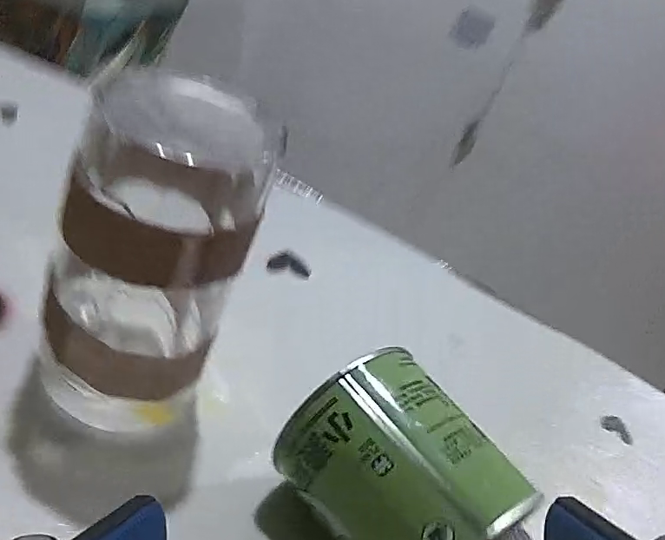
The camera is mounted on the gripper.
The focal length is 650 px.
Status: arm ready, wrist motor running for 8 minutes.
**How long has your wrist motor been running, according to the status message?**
8 minutes

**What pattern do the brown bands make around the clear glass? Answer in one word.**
Stripes

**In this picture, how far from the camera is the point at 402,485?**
It's about 21.2 cm away.

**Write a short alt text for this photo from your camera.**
A clear glass with brown bands stands on a white surface near a tilted green can by the gripper.

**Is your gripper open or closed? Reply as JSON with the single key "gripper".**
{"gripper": "open"}

